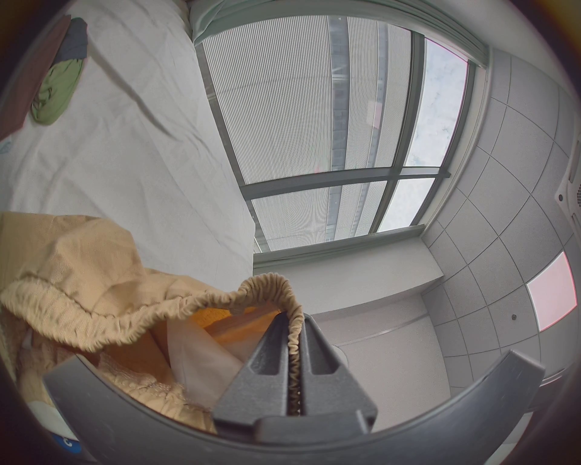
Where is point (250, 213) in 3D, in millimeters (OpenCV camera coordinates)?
(-417, -204, 1612)

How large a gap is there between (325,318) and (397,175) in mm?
2055

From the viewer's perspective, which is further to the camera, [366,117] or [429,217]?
[429,217]

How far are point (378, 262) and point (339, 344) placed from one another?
139.3 centimetres

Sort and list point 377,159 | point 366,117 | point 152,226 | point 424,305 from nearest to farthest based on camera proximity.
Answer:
1. point 152,226
2. point 366,117
3. point 377,159
4. point 424,305

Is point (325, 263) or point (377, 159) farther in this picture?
point (325, 263)

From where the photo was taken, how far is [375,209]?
74.59 inches

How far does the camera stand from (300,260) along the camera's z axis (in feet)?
7.025

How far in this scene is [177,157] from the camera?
48.3cm

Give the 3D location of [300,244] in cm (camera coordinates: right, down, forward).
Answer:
(13.5, 16.1, 215.5)

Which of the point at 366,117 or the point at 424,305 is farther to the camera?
the point at 424,305

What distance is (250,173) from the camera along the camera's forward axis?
1359mm

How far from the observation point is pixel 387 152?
53.44 inches

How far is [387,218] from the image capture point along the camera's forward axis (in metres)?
2.093

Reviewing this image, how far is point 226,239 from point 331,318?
203.5 cm

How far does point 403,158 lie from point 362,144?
556 mm

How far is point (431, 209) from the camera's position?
6.357ft

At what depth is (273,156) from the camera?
1271mm

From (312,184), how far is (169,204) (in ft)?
3.944

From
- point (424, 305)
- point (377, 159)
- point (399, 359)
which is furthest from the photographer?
point (424, 305)

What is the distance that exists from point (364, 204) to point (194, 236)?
1813mm

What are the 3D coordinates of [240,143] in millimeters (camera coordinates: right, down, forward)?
(-394, -718, 1117)

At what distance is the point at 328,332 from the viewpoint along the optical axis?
2.176 metres
